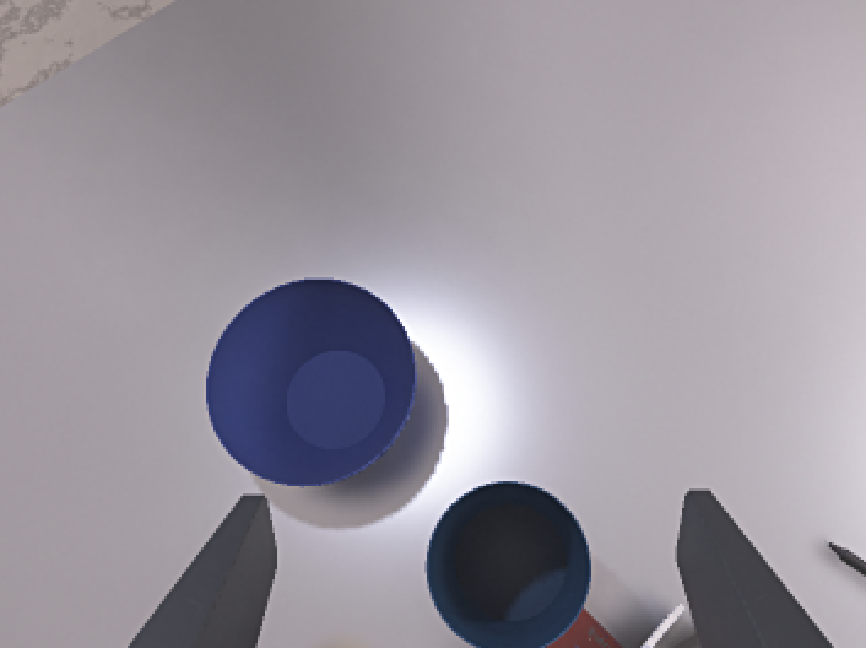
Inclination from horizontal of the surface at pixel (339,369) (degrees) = 0
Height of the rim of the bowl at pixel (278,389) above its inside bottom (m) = 0.077
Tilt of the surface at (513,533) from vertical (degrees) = 90
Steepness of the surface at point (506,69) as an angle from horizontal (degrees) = 0
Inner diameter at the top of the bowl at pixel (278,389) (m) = 0.151
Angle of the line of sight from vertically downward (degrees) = 18
